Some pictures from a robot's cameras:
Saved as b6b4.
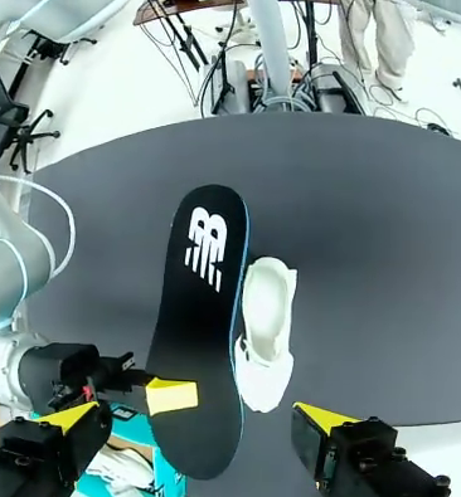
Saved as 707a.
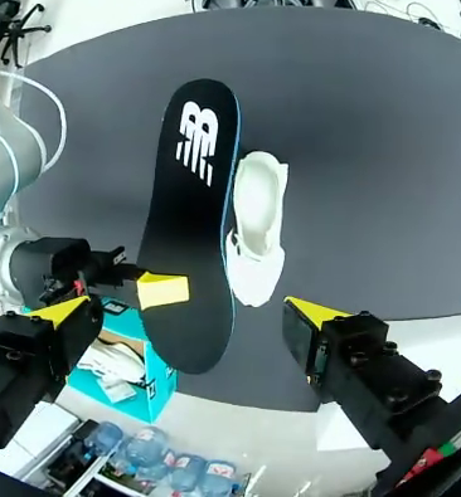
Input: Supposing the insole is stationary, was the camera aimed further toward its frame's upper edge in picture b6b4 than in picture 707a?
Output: Yes.
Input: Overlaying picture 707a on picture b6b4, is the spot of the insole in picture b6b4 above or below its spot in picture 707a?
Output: Below.
